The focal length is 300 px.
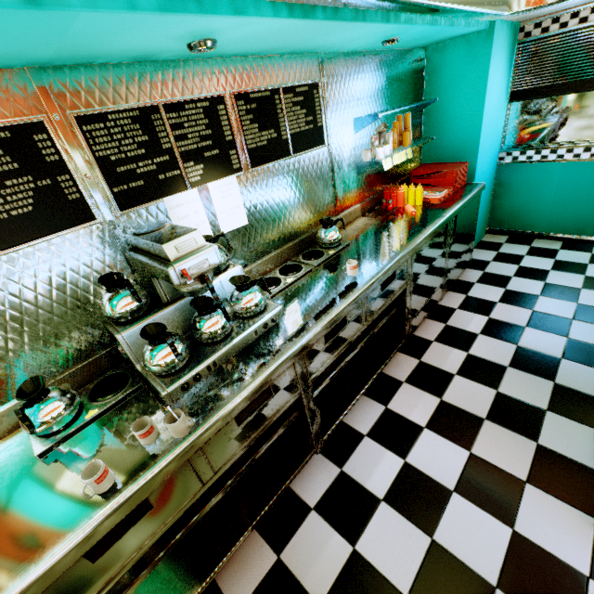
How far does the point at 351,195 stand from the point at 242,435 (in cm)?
260

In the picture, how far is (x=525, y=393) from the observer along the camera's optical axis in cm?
246

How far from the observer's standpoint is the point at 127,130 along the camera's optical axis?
1.60m

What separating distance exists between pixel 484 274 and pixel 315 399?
9.88ft

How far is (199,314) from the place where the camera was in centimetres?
164

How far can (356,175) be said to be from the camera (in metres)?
3.19

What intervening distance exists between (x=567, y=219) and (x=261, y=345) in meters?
4.93

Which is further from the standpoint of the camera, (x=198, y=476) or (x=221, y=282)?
(x=221, y=282)

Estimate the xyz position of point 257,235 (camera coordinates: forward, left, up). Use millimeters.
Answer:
(2422, 322, 503)

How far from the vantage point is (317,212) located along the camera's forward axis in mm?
2885

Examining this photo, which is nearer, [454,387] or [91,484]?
[91,484]

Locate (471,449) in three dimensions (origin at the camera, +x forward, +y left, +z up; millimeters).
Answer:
(2172, -1273, -1116)

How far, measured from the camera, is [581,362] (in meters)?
2.62

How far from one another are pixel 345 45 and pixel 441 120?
2074 mm

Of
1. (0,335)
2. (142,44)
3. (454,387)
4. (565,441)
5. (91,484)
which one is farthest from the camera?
(454,387)

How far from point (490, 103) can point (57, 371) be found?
493 centimetres

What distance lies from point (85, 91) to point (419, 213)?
2886mm

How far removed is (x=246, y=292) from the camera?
179 centimetres

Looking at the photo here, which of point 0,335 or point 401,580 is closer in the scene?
point 0,335

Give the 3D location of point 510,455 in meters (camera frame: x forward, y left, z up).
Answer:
(2.10, -1.50, -1.12)

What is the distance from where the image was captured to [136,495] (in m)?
1.19

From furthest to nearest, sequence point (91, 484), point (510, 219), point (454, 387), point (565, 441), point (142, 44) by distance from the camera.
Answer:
point (510, 219), point (454, 387), point (565, 441), point (142, 44), point (91, 484)

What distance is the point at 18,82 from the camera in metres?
1.28
